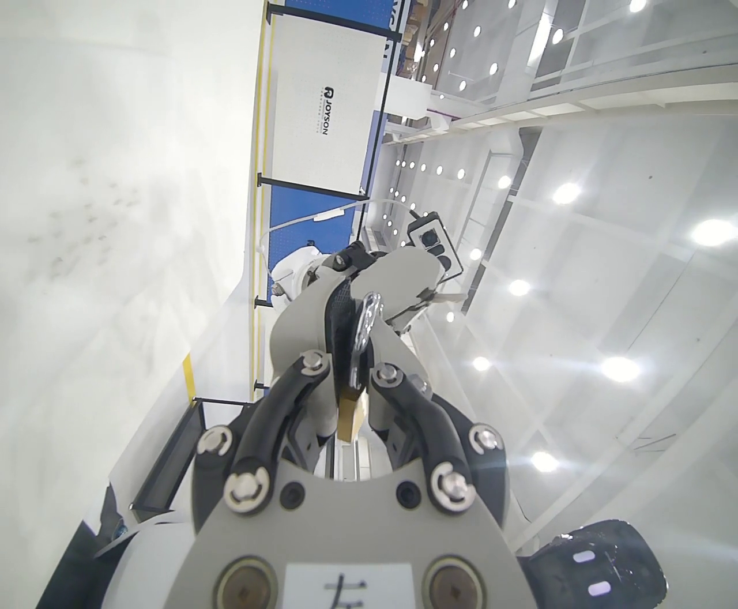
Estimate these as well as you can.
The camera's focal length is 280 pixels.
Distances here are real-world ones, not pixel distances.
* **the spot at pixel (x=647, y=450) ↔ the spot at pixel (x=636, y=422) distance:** 20.2 inches
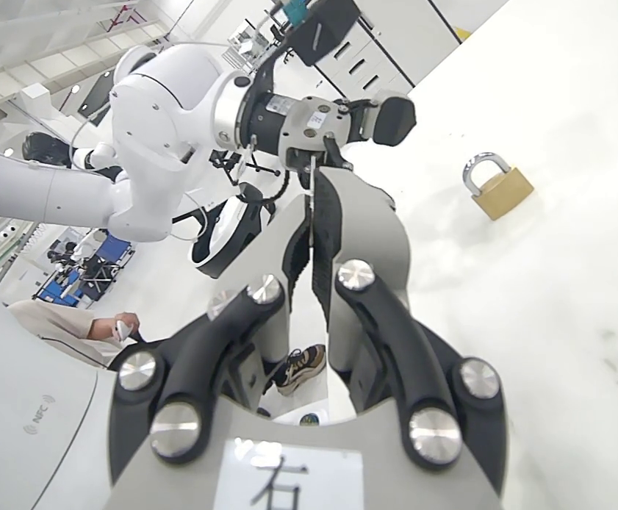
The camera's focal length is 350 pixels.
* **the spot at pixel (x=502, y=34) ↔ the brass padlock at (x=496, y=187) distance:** 12.7 inches
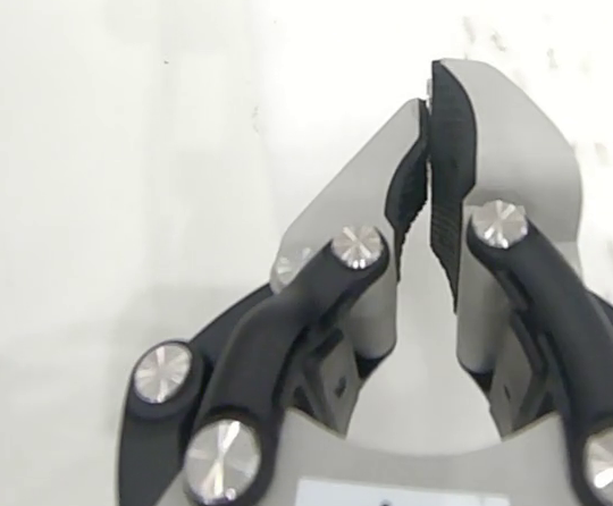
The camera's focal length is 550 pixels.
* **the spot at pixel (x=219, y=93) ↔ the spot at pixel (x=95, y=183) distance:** 1.9 inches
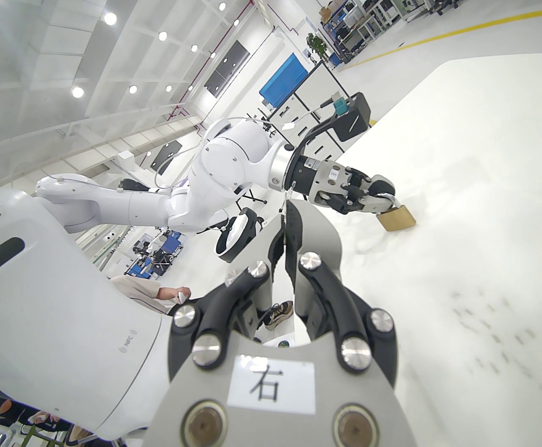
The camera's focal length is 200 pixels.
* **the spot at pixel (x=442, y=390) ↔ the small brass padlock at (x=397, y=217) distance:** 8.0 inches
